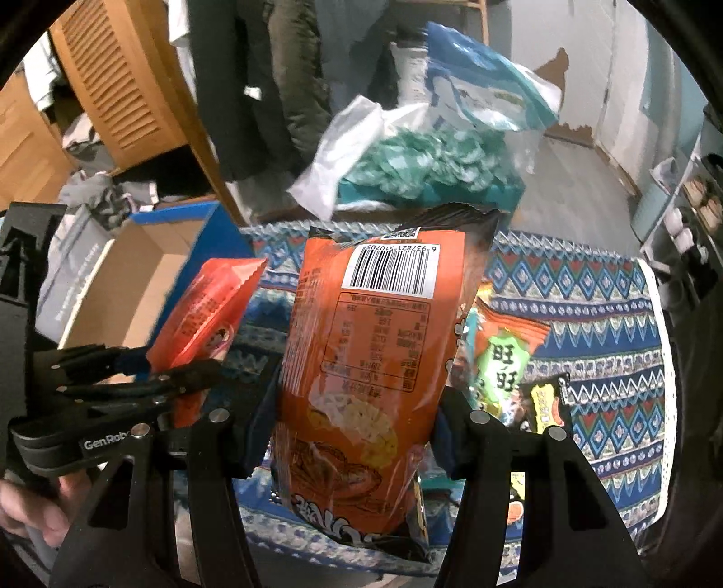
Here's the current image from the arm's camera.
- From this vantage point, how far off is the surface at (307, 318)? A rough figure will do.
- Around 11 centimeters.
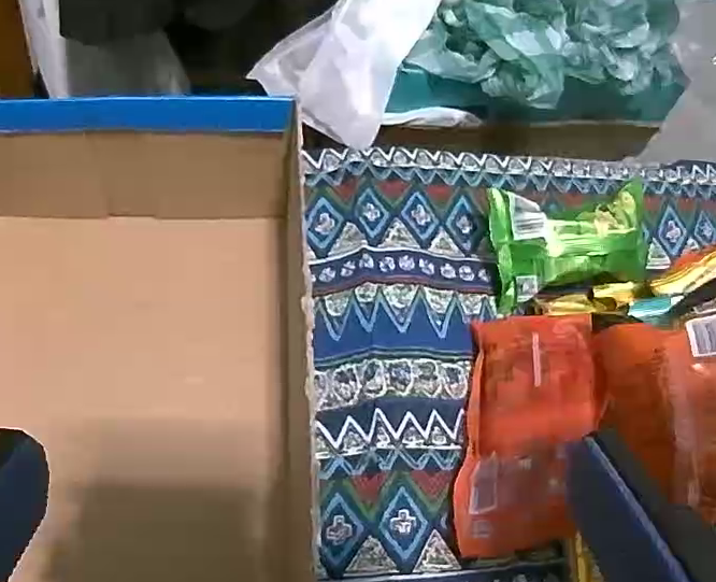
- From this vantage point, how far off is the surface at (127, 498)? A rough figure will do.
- Around 34 centimeters.
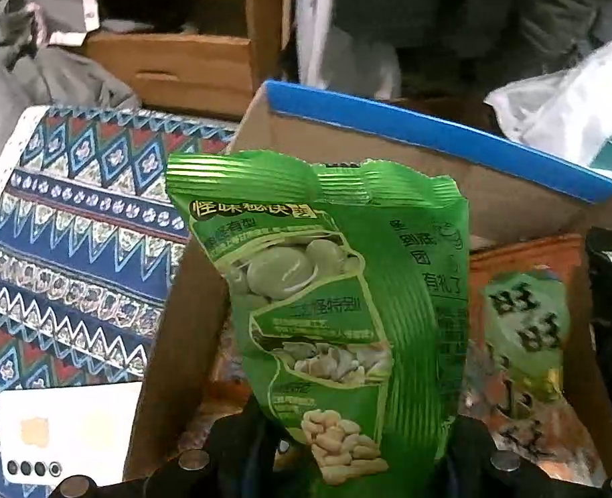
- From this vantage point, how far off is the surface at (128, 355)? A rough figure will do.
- Around 28 centimeters.
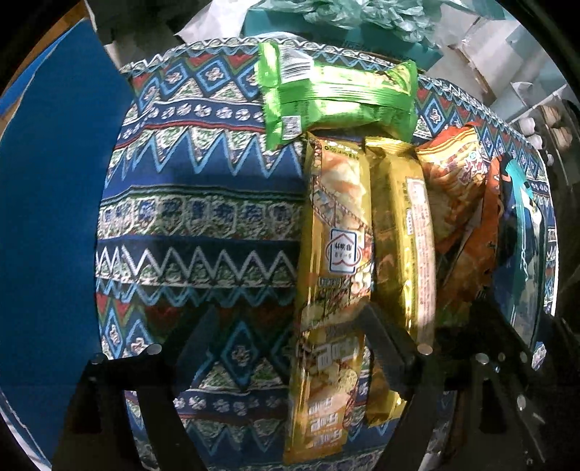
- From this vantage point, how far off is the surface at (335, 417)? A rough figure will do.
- Around 10 centimeters.
